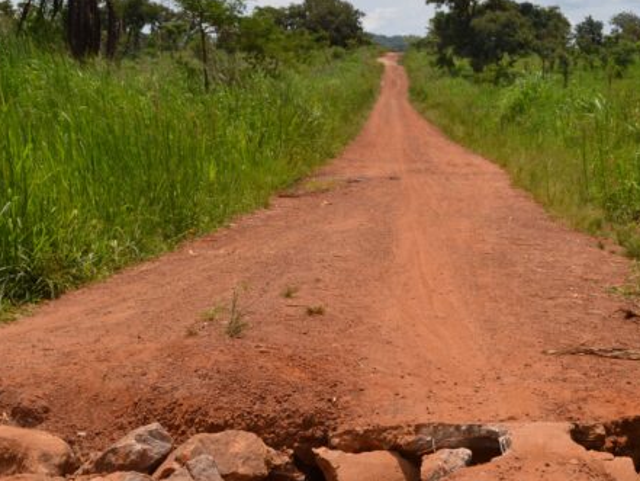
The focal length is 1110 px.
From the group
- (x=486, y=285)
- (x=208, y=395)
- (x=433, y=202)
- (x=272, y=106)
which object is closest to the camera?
(x=208, y=395)

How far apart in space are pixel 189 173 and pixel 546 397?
5.43 metres

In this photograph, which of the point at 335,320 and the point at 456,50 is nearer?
the point at 335,320

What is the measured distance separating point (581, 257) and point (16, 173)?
3.80 meters

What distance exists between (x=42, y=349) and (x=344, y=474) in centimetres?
177

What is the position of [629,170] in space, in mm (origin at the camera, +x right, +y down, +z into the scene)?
(2773, -626, 9868)

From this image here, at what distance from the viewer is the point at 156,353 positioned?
490cm

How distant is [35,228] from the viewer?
655 centimetres

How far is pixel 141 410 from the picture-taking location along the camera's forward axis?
449 cm

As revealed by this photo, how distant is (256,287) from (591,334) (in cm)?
194

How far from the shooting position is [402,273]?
685 centimetres

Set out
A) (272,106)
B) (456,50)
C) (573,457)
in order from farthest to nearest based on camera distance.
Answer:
(456,50), (272,106), (573,457)

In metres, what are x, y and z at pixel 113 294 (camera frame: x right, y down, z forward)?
(-1.21, 0.32, 6.55)

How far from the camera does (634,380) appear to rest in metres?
4.77

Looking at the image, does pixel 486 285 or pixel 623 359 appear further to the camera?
pixel 486 285

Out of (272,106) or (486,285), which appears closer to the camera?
(486,285)

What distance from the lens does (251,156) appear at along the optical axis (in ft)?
38.5

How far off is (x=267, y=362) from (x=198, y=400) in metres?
0.41

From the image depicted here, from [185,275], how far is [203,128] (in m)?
3.71

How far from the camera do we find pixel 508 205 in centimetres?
1051

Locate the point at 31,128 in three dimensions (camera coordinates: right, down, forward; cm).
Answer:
(-193, -74, 753)

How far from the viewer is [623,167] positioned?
32.8 ft

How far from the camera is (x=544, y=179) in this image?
38.3 feet
